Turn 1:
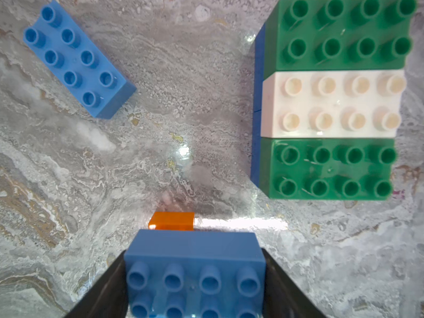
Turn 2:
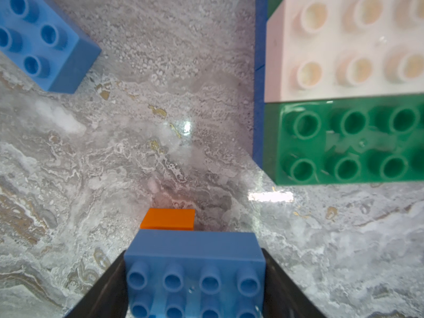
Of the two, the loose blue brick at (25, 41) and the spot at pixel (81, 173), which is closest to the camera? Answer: the loose blue brick at (25, 41)
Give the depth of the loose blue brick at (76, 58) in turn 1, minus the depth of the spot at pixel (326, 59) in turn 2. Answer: 3.8 cm
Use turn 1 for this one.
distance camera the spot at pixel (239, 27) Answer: 12.5 cm
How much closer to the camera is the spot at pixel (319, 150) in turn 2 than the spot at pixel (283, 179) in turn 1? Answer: 2.3 cm
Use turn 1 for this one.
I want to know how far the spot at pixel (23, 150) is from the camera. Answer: 12.6 cm
